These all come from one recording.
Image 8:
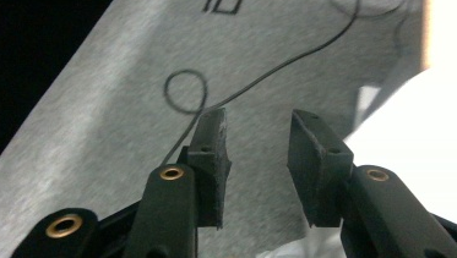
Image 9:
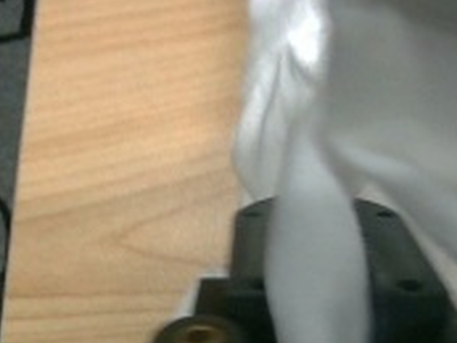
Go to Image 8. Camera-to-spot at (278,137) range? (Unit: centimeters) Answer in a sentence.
Looking through the camera, the spot at (278,137) is about 79.9 cm away.
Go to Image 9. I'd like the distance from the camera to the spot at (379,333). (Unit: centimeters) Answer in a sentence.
The photo places the spot at (379,333) at a depth of 7.4 cm.
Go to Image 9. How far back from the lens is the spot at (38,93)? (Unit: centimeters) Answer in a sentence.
The spot at (38,93) is at a depth of 16.2 cm.
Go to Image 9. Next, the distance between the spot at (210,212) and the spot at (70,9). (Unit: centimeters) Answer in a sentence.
The distance separating the spot at (210,212) and the spot at (70,9) is roughly 8.0 cm.
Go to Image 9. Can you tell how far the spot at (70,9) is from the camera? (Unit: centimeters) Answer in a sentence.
The z-distance from the camera to the spot at (70,9) is 17.4 cm.
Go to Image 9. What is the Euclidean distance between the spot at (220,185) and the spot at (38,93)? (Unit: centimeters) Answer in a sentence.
The spot at (38,93) lies at a distance from the spot at (220,185) of about 6.1 cm.
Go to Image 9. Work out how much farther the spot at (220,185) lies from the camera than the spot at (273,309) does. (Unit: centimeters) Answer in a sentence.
The spot at (220,185) sits deeper in the scene than the spot at (273,309), by 5.8 cm.
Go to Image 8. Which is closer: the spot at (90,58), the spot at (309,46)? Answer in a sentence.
Of the spot at (90,58) and the spot at (309,46), the camera is closer to the spot at (309,46).
